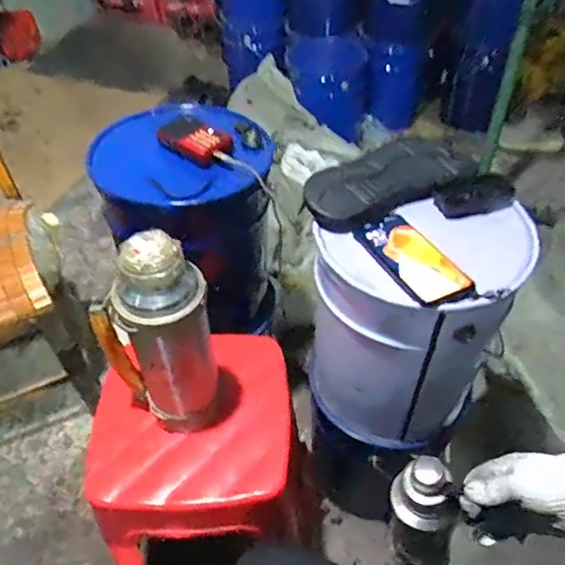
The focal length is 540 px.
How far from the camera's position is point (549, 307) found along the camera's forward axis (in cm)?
146.5

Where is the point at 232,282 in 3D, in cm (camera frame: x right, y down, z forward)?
(-10.7, 0.1, 113.7)

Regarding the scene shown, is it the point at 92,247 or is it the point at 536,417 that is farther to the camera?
the point at 92,247

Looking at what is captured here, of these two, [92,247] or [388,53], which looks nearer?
[92,247]

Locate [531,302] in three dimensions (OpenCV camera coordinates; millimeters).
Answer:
(675, 54, 1453)

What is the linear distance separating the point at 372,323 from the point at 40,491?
0.912 m

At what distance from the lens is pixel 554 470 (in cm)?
54.6

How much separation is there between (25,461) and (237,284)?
2.150 ft

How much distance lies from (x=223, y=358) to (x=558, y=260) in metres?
1.153

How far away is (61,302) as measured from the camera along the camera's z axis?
1040 millimetres

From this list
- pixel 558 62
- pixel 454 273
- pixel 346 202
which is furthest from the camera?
pixel 558 62

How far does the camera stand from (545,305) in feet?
4.809

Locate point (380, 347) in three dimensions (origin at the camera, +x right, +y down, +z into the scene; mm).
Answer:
(131, 87, 719)

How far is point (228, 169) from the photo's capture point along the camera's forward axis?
0.834m

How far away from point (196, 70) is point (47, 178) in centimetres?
88.1

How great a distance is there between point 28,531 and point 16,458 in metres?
0.184

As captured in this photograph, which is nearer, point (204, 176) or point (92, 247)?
point (204, 176)

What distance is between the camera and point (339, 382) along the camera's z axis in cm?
88.8

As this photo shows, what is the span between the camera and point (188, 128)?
878mm

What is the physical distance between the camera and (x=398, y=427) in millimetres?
866

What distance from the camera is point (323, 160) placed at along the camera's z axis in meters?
1.659

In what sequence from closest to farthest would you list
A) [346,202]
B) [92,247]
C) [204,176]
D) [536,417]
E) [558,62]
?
[346,202], [204,176], [536,417], [92,247], [558,62]

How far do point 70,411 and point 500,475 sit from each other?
1.076 metres
